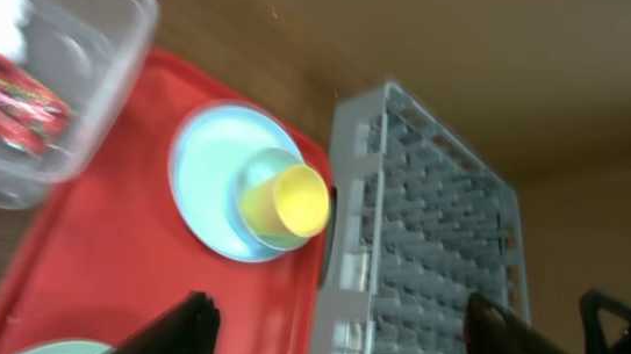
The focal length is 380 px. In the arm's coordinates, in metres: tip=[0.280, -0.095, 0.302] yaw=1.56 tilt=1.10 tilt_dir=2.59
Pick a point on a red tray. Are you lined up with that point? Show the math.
Red tray: pixel (112, 262)
Where the gripper would land if lowered straight down: (59, 327)
Gap right in the picture ~ 0.025 m
Gap up in the picture ~ 0.055 m
Picture right, in the arm's axes = (cos(yaw), sin(yaw)) = (cos(1.56), sin(1.56)) = (0.011, 1.000)
Picture up, in the arm's axes = (-sin(yaw), cos(yaw)) = (-1.000, 0.011)
Move = gap right * picture right + gap up * picture up = 0.025 * (0.011, 1.000) + 0.055 * (-1.000, 0.011) = (-0.055, 0.026) m
Target = tip + move = (0.280, -0.095) + (-0.055, 0.026) = (0.225, -0.069) m
Distance to move = sqrt((-0.055)**2 + 0.026**2) = 0.061 m
Lined up (within 0.02 m)? 0.061 >= 0.02, so no
